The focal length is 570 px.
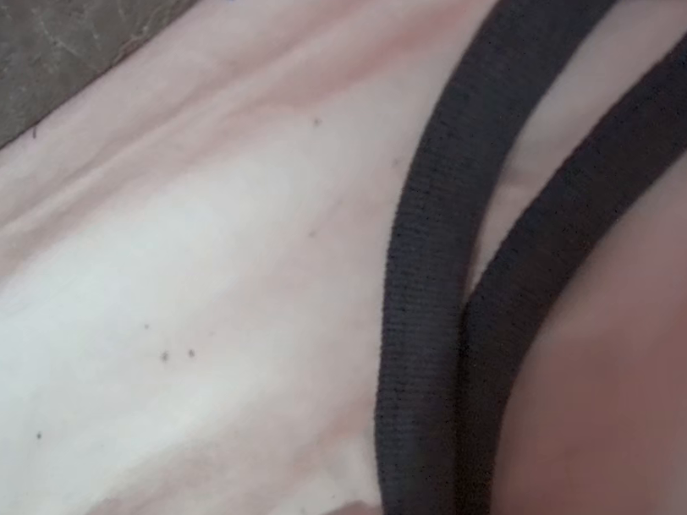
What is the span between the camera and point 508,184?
4.21 inches

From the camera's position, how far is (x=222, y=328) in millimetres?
127

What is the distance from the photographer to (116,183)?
0.14 m

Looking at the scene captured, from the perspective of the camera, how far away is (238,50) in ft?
0.42

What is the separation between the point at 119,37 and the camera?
16.0 cm

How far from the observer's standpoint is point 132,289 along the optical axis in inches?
5.29

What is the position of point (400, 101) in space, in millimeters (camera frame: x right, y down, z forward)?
(12, -28, 112)

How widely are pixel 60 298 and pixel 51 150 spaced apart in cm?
3.6

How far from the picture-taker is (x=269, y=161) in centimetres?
12.0

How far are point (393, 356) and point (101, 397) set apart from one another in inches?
2.97

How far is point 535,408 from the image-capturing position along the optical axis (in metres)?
0.11

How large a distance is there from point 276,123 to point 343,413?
0.06 meters

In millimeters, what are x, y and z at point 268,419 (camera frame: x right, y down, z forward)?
(-16, 33, 124)

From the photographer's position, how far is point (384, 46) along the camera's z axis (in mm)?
113

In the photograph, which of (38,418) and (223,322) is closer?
(223,322)

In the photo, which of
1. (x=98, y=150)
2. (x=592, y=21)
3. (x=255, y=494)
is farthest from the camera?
(x=98, y=150)

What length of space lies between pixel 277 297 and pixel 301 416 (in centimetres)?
2.4

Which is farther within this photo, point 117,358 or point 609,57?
point 117,358

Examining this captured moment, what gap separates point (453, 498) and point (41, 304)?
107 millimetres

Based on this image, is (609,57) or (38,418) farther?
(38,418)

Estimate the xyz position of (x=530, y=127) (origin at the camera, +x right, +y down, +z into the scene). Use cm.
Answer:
(3.5, -2.3, 10.5)

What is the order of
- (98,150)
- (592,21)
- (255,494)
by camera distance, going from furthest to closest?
1. (98,150)
2. (255,494)
3. (592,21)
